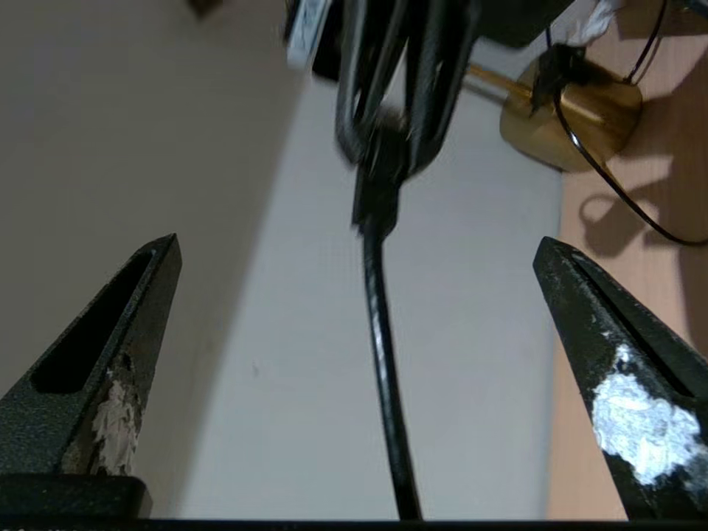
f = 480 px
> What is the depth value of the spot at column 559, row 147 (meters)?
0.596 m
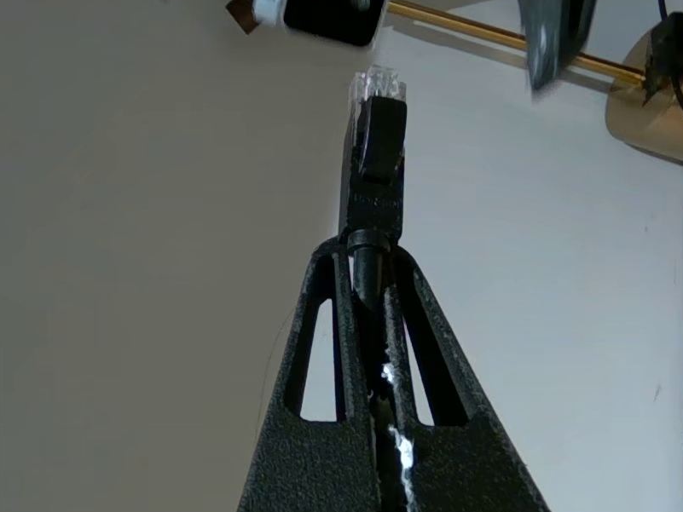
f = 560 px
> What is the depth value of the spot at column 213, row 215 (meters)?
0.456 m
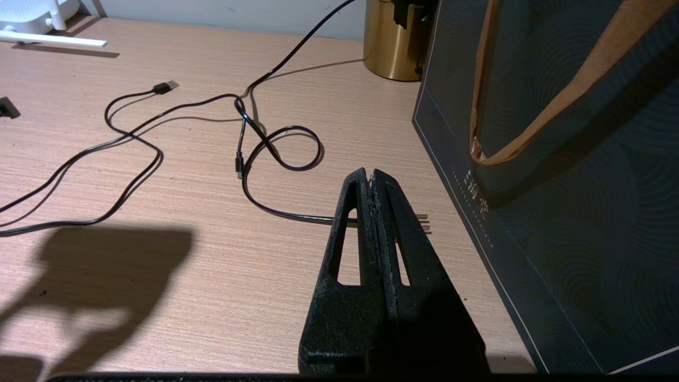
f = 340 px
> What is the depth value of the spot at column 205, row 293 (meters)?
0.289 m
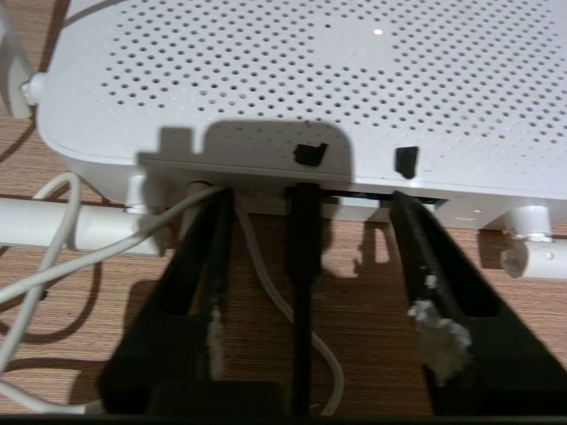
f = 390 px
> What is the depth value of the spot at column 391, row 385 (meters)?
0.130 m
